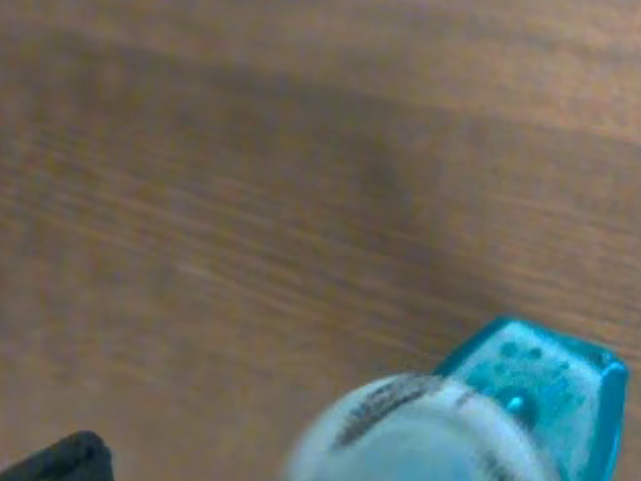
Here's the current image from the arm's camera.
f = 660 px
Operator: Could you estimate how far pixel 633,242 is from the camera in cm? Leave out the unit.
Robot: 23.7
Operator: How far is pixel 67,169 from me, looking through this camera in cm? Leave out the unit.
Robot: 34.2
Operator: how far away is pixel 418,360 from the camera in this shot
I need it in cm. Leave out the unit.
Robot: 25.2
